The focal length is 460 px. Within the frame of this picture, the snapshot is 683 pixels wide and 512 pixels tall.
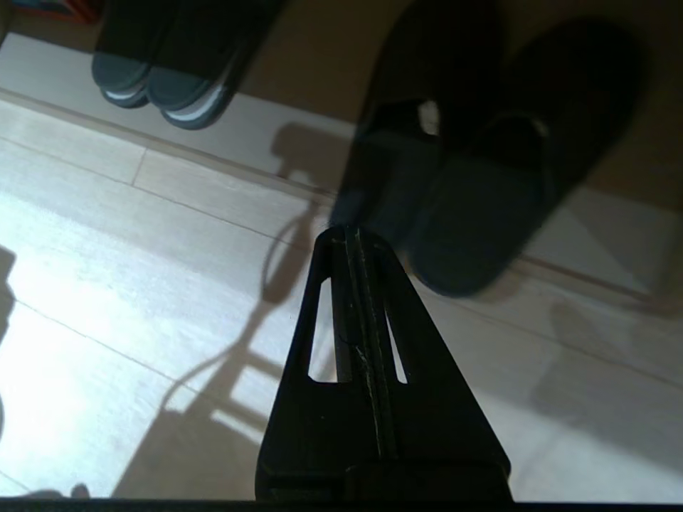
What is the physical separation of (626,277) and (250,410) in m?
0.380

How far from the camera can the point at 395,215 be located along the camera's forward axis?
1.327 ft

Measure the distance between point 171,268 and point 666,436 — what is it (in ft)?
1.744

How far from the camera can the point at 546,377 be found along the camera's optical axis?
446mm

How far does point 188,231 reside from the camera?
1.795 ft

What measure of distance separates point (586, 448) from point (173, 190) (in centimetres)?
52.3

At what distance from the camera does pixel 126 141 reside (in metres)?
0.586

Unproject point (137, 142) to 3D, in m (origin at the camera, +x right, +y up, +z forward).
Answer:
(-0.265, 0.147, 0.578)

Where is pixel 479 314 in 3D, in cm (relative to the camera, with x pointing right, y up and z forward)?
(13.7, -5.9, 46.7)

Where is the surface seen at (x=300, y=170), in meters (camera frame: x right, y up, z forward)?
(-0.041, 0.084, 0.449)

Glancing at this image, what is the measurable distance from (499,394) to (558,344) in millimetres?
74

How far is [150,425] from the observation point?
51.4 cm

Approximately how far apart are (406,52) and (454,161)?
0.111 m

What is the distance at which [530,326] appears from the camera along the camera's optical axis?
45.6 centimetres

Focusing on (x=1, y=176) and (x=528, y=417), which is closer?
(x=528, y=417)

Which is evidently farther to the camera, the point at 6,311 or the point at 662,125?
the point at 6,311

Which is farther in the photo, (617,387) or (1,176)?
(1,176)

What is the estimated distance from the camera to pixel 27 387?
0.555 metres

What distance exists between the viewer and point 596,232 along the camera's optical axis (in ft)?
1.254

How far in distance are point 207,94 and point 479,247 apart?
309 millimetres

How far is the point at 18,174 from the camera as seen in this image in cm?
61.5
